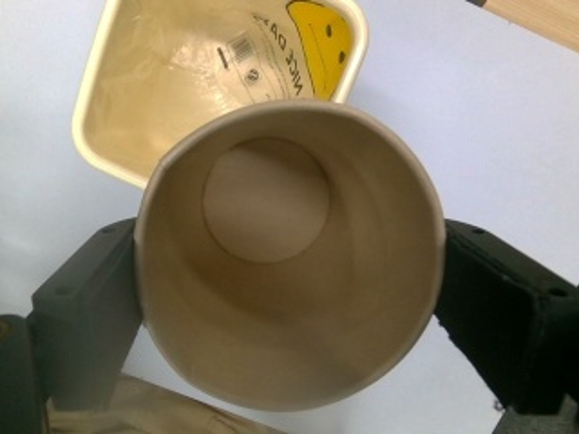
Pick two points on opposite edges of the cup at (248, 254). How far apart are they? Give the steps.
True size ~ 6.8 cm
Edge pixels: (136, 254), (442, 254)
Size in the image = 442 - 136 = 306 px
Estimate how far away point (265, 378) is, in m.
0.10
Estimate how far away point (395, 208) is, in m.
0.10
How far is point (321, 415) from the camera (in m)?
0.45
